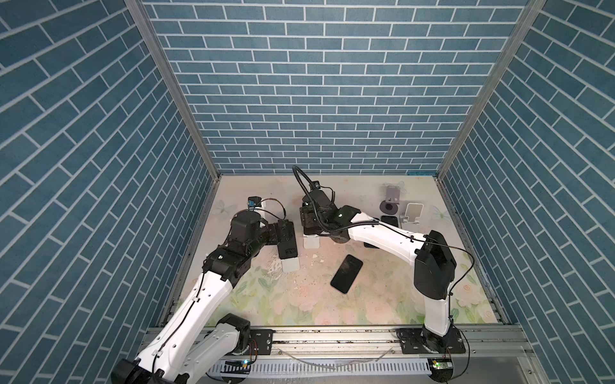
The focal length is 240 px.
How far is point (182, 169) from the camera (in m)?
0.98
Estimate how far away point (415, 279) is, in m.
0.52
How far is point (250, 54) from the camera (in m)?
0.84
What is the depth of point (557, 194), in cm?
65.7
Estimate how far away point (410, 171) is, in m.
1.28
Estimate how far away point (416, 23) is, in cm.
76.5
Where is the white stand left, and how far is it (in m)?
(291, 265), 0.918 m
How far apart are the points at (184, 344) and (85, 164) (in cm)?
49.2
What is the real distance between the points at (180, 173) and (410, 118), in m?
1.00
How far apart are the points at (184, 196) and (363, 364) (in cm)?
90.9
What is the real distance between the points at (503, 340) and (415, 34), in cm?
105.0
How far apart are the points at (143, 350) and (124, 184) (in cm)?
49.1
